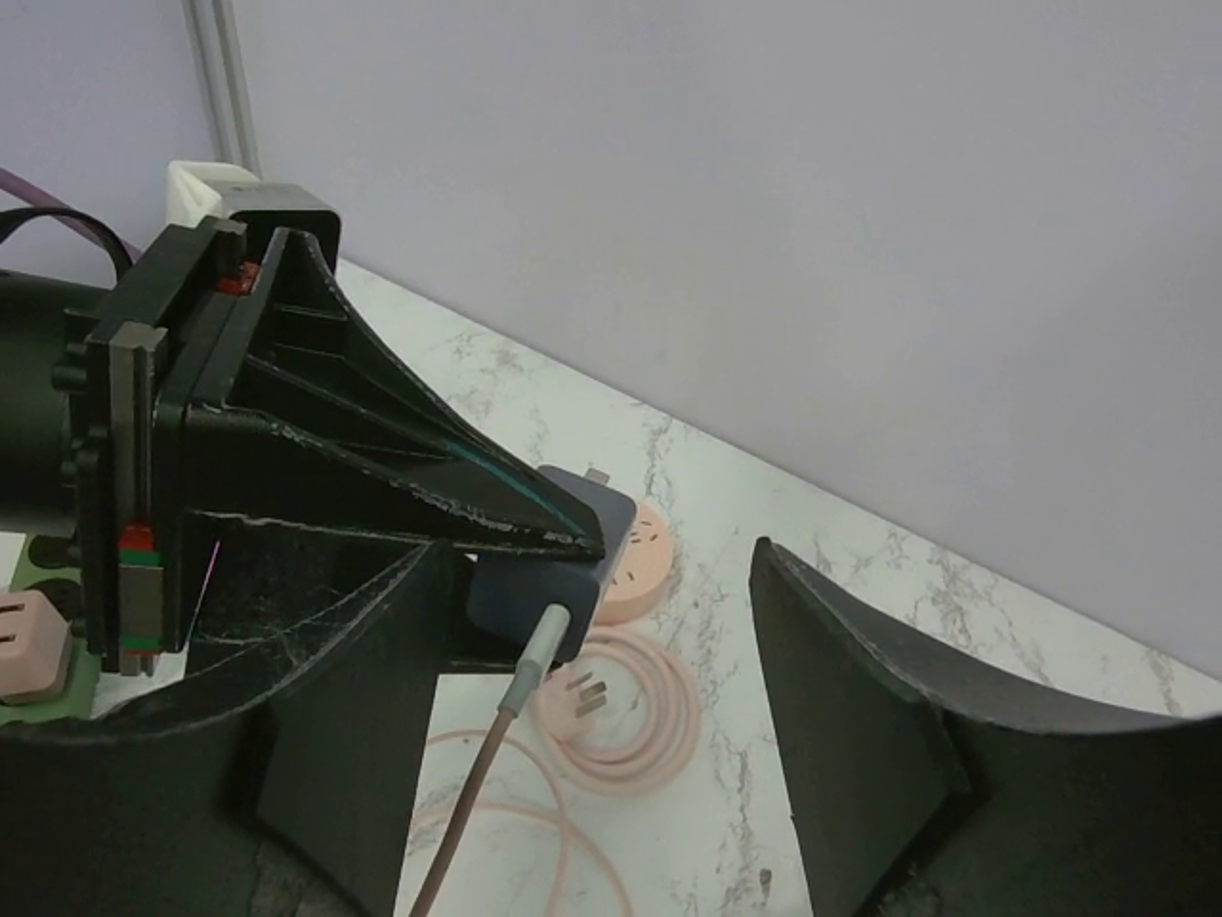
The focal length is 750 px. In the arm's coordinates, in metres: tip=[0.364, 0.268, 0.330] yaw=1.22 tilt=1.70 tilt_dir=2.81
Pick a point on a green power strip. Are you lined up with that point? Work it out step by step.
Green power strip: pixel (52, 577)
Where the gripper would land if it went straight down: (591, 595)
Offset right in the picture ≈ -0.288 m
Offset up in the picture ≈ 0.187 m
Picture right, in the arm's axes = (cos(yaw), sin(yaw)) = (cos(1.22), sin(1.22)) = (0.344, 0.939)
Picture up, in the arm's axes = (-sin(yaw), cos(yaw)) = (-0.939, 0.344)
Move = offset right * picture right + offset up * picture up = -0.288 * (0.344, 0.939) + 0.187 * (-0.939, 0.344) = (-0.275, -0.206) m
Target = tip + move = (0.364, 0.268) + (-0.275, -0.206) = (0.089, 0.062) m
Length of the move = sqrt((-0.275)^2 + (-0.206)^2) = 0.344 m
Lined up (within 0.02 m)? 0.344 >= 0.02, so no
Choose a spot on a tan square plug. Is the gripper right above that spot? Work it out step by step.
Tan square plug: pixel (35, 639)
Where the gripper would land if it went straight down: (591, 595)
Offset right in the picture ≈ -0.248 m
Offset up in the picture ≈ 0.120 m, ignoring height (the point only appears below the landing spot because of the viewpoint)
Picture right, in the arm's axes = (cos(yaw), sin(yaw)) = (cos(1.22), sin(1.22)) = (0.344, 0.939)
Picture up, in the arm's axes = (-sin(yaw), cos(yaw)) = (-0.939, 0.344)
Move = offset right * picture right + offset up * picture up = -0.248 * (0.344, 0.939) + 0.120 * (-0.939, 0.344) = (-0.198, -0.192) m
Target = tip + move = (0.364, 0.268) + (-0.198, -0.192) = (0.166, 0.076) m
Length of the move = sqrt((-0.198)^2 + (-0.192)^2) = 0.276 m
Lined up (within 0.02 m)? 0.276 >= 0.02, so no
